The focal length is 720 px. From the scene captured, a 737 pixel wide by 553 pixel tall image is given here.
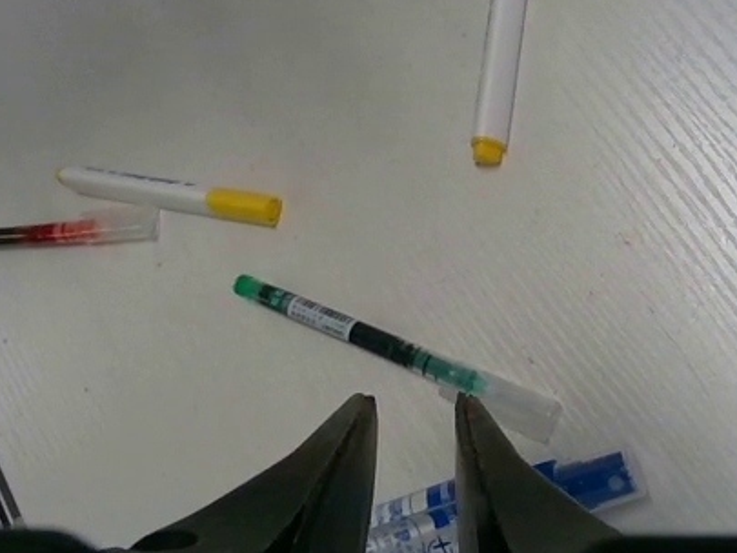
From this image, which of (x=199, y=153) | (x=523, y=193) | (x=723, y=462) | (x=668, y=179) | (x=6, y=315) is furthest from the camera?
(x=6, y=315)

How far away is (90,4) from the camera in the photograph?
37.1 centimetres

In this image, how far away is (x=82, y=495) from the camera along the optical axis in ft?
1.091

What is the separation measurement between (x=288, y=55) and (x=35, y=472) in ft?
0.744

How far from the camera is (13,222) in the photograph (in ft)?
1.234

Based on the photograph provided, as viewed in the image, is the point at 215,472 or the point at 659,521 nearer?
the point at 659,521

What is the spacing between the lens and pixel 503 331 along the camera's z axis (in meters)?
0.251

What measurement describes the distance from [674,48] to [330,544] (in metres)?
0.210

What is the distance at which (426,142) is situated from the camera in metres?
0.276

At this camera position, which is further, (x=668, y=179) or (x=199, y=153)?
(x=199, y=153)

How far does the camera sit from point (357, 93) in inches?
11.54

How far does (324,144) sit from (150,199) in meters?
0.090

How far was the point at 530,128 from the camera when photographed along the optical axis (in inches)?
10.12

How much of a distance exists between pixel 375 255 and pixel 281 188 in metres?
0.054

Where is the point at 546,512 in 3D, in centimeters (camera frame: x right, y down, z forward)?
(2.2, 2.9, 8.3)

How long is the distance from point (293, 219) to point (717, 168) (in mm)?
162

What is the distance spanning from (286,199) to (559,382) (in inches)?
5.33

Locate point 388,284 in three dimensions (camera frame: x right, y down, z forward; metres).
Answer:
(0.008, 0.003, 0.275)

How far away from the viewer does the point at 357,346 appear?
0.276 meters

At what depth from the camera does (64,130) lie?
36.8cm

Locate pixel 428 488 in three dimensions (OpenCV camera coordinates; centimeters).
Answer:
(2.2, 7.8, 25.5)

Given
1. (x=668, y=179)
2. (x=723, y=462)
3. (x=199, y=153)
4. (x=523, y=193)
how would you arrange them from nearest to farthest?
(x=723, y=462) < (x=668, y=179) < (x=523, y=193) < (x=199, y=153)

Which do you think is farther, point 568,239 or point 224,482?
point 224,482
